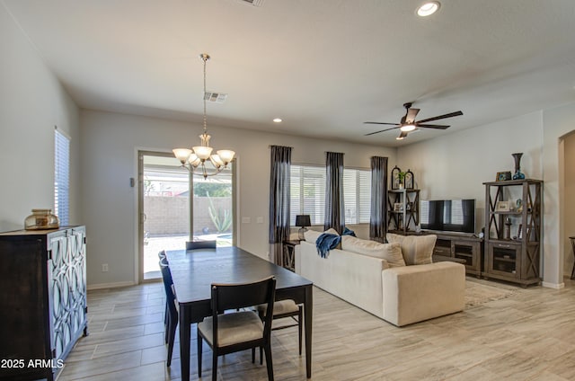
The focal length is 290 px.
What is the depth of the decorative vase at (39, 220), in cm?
249.4
